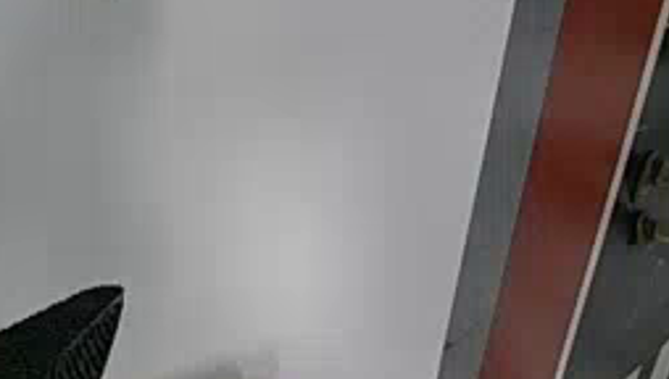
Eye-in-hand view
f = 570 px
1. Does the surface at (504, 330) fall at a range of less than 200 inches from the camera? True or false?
True.
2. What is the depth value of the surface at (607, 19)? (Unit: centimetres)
About 215.8 centimetres.
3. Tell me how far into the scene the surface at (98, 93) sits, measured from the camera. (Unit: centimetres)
About 25.2 centimetres.
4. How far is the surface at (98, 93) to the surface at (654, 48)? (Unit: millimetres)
About 2832 millimetres.
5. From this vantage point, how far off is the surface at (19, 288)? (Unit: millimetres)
About 266 millimetres.
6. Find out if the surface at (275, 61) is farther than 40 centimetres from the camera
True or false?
False.
